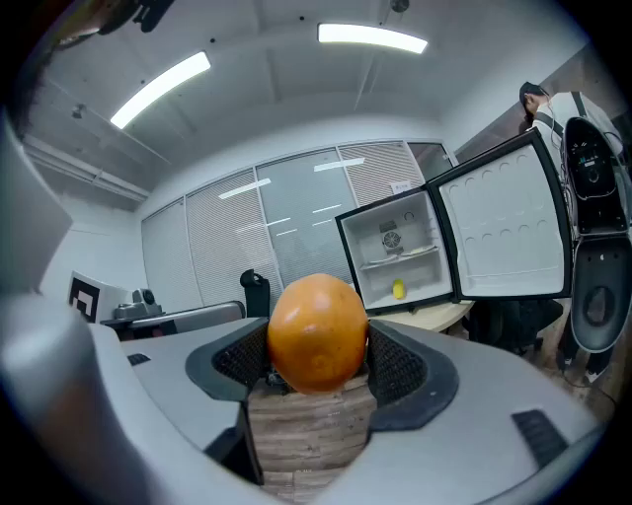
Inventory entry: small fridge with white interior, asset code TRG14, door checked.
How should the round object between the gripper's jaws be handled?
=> Gently, without squeezing it hard.
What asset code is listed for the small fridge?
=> The asset code listed for the small fridge is TRG14.
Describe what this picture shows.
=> A gripper holds a round orange fruit in a room with an open small fridge, a person at the right and windows with blinds at the back.
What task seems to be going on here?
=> A piece of fruit seems to be being moved into or out of a small fridge.
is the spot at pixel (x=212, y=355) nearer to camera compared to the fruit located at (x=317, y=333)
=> Yes
